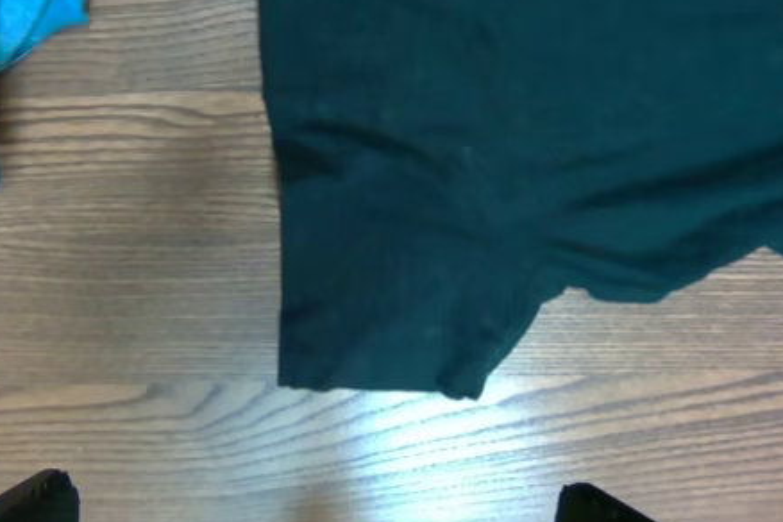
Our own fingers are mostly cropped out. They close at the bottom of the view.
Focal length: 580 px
Lining the jaws up with the black garment at (x=555, y=133) requires a translation of 11.7 cm right and 1.9 cm up.
In the pointing direction, the distance still to close between the jaws and the black garment at (x=555, y=133) is 22.4 cm.
